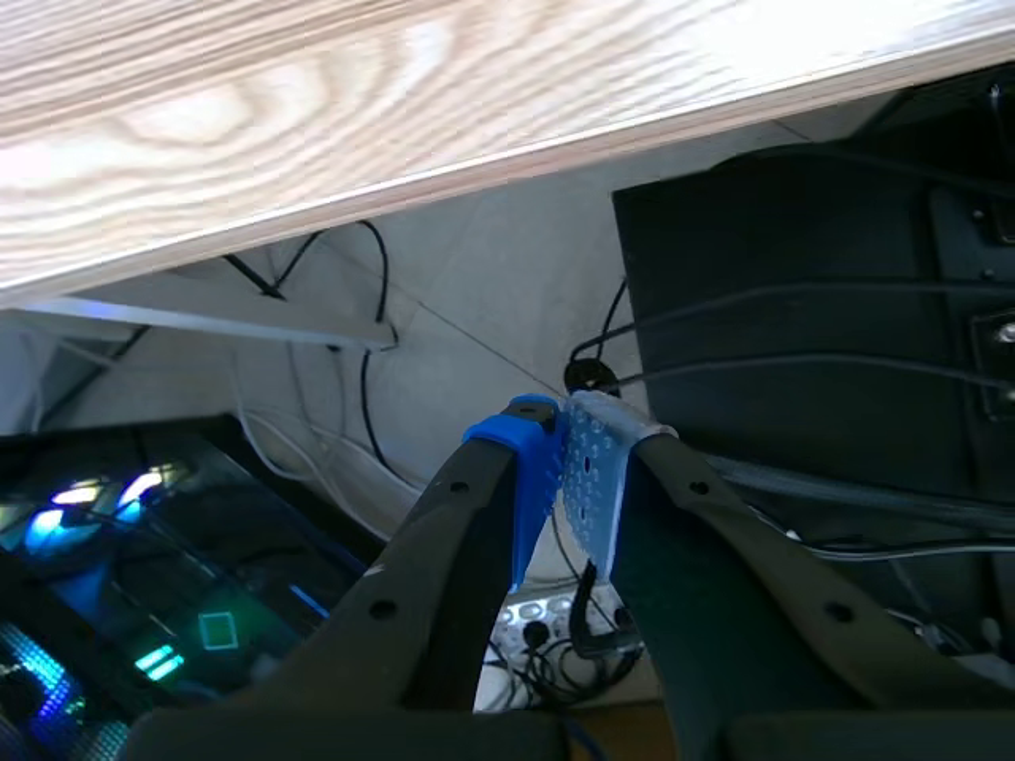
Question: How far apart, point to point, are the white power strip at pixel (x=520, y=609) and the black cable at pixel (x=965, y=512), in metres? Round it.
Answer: Just about 0.65 meters.

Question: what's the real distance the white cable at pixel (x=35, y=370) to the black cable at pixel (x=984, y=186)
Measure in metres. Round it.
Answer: Somewhere around 1.14 meters.

